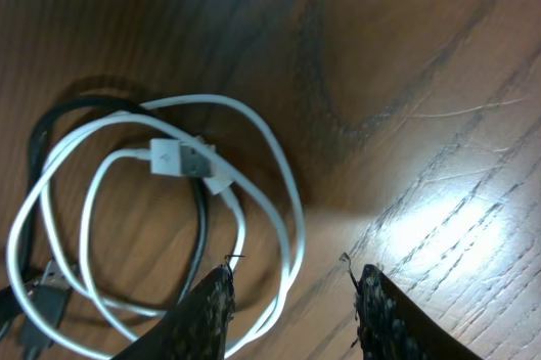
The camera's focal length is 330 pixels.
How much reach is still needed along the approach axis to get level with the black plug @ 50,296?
5.3 cm more.
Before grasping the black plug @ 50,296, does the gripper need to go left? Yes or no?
yes
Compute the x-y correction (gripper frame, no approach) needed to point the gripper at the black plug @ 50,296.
The gripper should go 11.9 cm left and 4.8 cm down.
